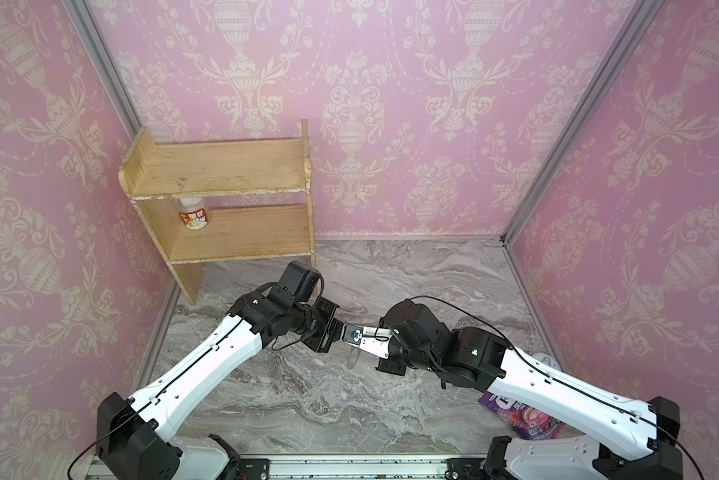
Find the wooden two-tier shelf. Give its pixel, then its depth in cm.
(231, 200), 115.7 cm
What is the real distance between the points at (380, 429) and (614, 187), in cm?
82.5
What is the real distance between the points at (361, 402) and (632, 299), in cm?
67.4
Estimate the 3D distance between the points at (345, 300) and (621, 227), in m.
0.728
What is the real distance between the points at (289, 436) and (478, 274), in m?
0.784
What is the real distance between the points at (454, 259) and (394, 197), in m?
0.307
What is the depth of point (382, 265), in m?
1.155
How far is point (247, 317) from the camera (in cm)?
51.6
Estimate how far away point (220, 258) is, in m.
0.899
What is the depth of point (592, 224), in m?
0.883
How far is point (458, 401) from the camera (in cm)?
85.6
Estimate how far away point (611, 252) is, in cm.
83.0
